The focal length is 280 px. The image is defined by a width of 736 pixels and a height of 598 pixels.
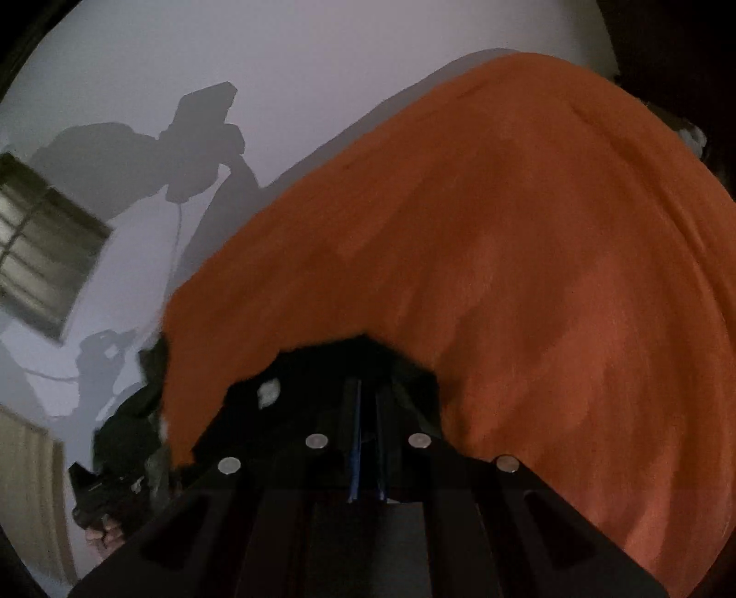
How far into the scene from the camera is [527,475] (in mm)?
62

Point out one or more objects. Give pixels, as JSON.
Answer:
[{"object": "orange blanket", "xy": [529, 276]}, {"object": "window", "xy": [42, 244]}, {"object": "white wall", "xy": [230, 55]}, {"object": "white label", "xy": [268, 391]}]

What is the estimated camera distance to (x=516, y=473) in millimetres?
63

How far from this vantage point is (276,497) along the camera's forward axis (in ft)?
0.192
